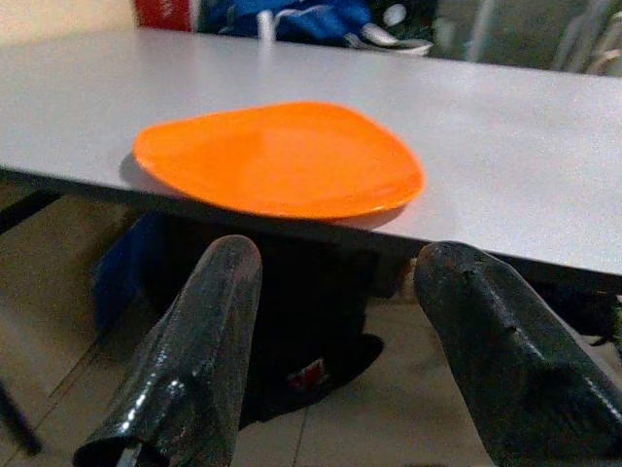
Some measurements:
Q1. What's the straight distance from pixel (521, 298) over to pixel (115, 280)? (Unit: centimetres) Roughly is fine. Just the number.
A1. 110

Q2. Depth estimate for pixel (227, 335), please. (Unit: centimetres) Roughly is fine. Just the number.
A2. 7

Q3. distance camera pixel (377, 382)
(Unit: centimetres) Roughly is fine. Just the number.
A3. 95

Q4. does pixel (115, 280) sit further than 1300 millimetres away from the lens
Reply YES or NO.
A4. NO.

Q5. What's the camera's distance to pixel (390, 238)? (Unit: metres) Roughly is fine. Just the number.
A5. 0.26

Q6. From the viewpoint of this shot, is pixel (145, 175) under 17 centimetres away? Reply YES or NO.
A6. NO.

